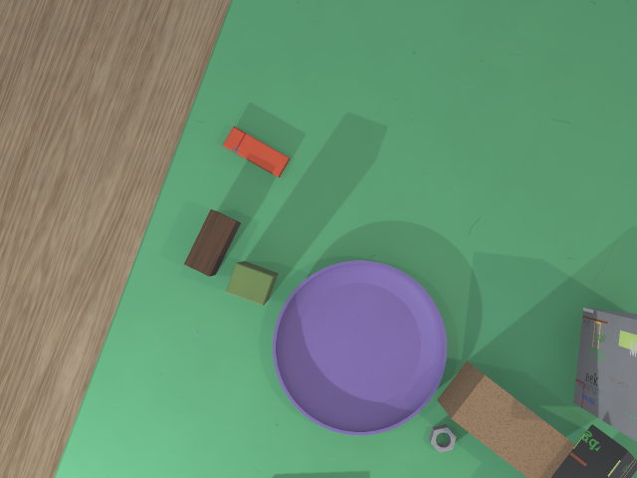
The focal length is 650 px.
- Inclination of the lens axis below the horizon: 89°
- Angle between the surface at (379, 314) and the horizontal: 0°
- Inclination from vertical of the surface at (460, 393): 0°
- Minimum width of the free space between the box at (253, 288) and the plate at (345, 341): 1.3 cm
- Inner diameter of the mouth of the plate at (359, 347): 14.0 cm
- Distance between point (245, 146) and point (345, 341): 18.5 cm
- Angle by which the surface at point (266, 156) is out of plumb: 90°
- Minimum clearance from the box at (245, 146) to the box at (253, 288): 7.7 cm
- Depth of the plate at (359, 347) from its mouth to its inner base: 1.5 cm
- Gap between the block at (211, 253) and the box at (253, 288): 1.7 cm
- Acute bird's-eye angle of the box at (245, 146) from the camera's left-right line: 30°
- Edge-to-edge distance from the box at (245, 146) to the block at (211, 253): 5.0 cm
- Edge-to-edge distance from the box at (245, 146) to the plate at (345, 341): 8.6 cm
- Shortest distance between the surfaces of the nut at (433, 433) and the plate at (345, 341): 2.3 cm
